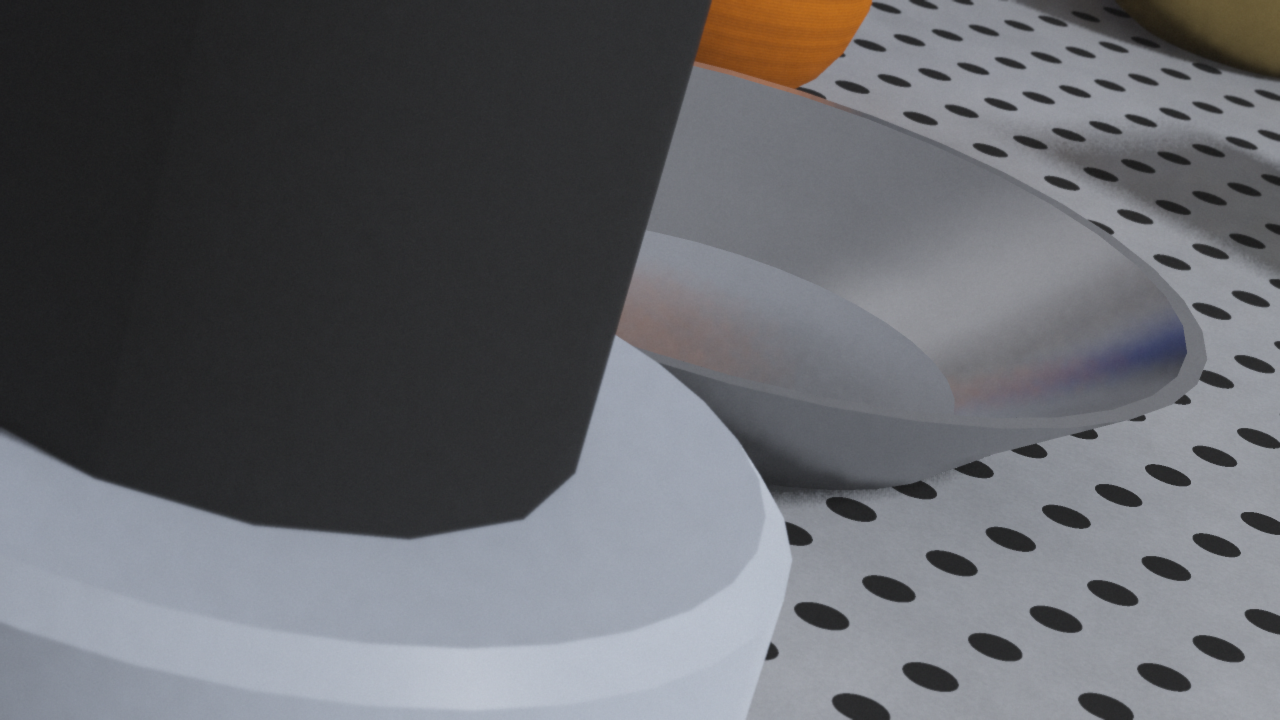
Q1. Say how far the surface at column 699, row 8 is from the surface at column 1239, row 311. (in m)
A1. ~0.279 meters

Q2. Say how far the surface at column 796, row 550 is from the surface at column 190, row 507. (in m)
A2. ~0.134 meters

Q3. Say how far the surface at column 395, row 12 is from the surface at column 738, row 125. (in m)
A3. ~0.246 meters

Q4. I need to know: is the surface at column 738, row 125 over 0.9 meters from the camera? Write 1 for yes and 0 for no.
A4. 0

